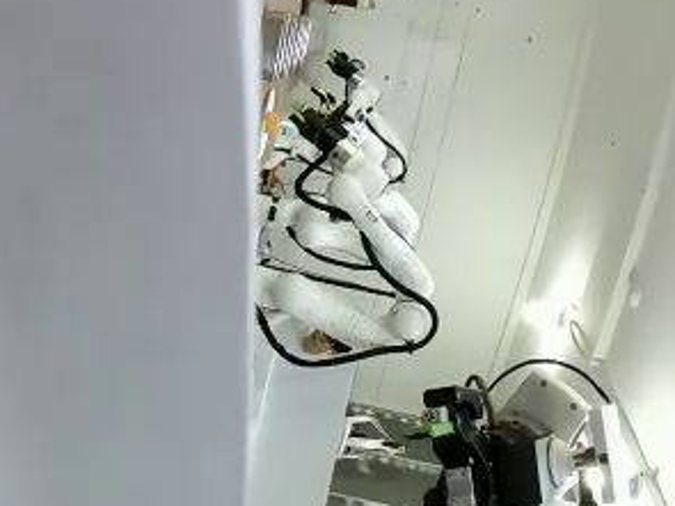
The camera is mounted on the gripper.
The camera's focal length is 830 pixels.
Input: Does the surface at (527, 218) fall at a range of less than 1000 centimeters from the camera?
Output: yes
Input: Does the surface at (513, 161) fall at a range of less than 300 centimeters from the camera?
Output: no
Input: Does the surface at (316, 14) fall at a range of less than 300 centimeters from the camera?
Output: no
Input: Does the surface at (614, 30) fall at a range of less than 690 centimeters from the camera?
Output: yes
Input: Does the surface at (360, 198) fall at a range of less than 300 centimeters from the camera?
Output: yes
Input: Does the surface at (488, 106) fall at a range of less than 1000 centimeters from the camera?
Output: yes
